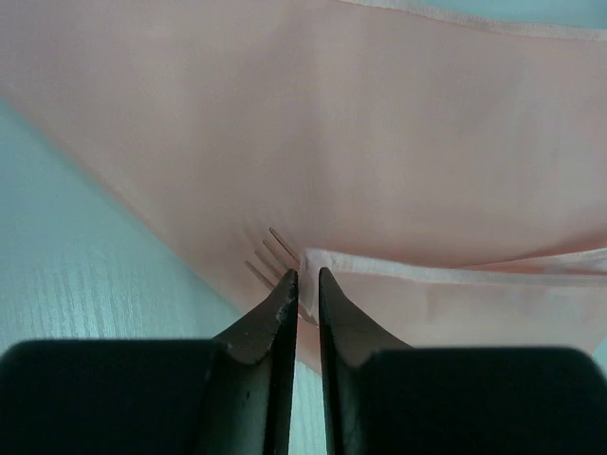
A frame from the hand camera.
Operator: What's the depth to the spot at pixel 427,93 in mm?
Robot: 233
Operator: What's the distance to the spot at pixel 23,165 from the camera position in mm?
Robot: 156
Operator: Between the spot at pixel 274,334 and the spot at pixel 112,322, which is at greater depth?
Robot: spot at pixel 112,322
Operator: Is the spot at pixel 468,313 nearer than 100 mm to the camera or not? Yes or no?
Robot: no
Operator: From where this photo was taken, how far away is the spot at pixel 82,153 in mm?
Robot: 164
Operator: what's the real distance the spot at pixel 82,153 to the spot at pixel 112,322
(Unit: mm)
Robot: 77
Operator: Camera-to-spot at pixel 107,152 range in mm?
Robot: 168
